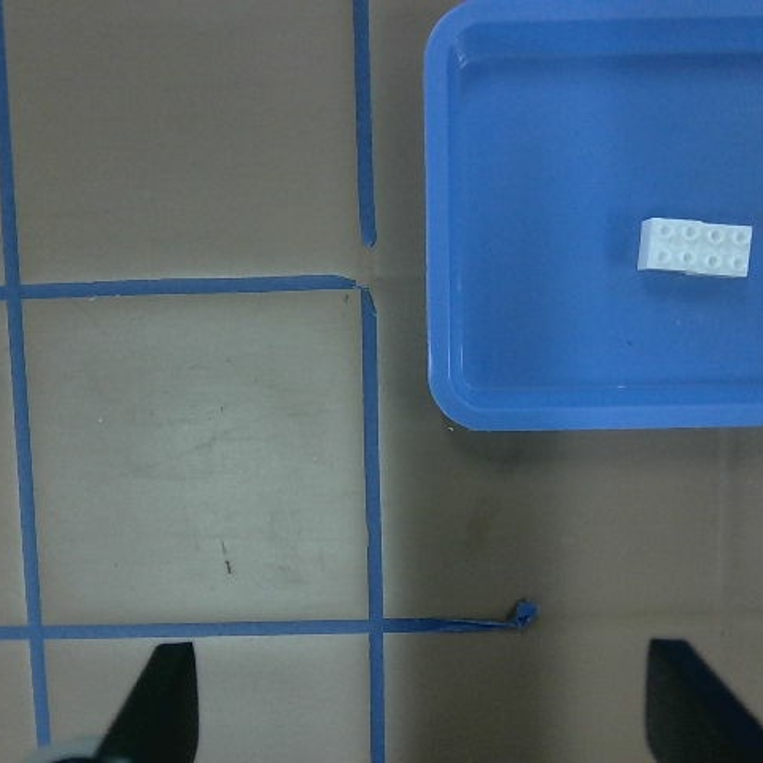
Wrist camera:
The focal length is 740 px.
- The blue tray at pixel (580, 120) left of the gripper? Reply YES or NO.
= NO
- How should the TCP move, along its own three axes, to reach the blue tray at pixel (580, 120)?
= right 12.4 centimetres, up 19.3 centimetres and forward 34.6 centimetres
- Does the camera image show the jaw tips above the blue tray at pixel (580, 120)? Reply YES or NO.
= NO
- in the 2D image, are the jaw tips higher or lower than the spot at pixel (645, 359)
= lower
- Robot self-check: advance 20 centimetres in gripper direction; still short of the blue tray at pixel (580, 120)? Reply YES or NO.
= YES
